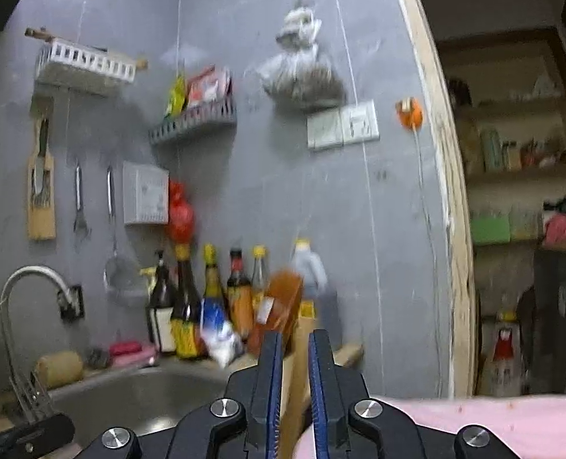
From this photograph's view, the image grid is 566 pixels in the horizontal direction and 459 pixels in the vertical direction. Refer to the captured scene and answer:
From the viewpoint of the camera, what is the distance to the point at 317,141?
81.8cm

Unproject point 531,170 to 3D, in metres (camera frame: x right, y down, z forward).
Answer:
(1.368, -0.345, 1.579)

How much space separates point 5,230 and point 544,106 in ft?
7.866

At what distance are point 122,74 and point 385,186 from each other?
27.29 inches

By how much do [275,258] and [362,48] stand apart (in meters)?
0.570

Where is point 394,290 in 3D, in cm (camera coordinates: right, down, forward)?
(24.3, 13.2, 73.6)

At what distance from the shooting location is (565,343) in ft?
2.731

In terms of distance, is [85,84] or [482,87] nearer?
[85,84]

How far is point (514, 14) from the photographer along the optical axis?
1454 mm

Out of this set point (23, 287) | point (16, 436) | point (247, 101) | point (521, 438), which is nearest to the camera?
point (16, 436)

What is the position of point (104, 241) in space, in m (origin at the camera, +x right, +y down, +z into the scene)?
(-0.453, 0.025, 0.815)

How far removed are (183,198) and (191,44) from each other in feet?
1.788

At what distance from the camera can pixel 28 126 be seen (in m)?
0.643

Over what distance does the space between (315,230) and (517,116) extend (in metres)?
1.657

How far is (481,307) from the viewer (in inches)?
65.24

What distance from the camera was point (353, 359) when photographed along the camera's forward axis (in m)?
0.717

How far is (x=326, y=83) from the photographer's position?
741mm

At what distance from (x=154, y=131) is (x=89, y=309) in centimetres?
53.3

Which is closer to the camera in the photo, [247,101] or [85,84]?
[85,84]

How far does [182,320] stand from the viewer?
2.468 ft

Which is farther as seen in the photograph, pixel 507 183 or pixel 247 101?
pixel 507 183

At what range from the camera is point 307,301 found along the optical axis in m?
0.731

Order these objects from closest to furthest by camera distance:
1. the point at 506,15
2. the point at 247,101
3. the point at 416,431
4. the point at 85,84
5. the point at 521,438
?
the point at 416,431
the point at 521,438
the point at 85,84
the point at 247,101
the point at 506,15
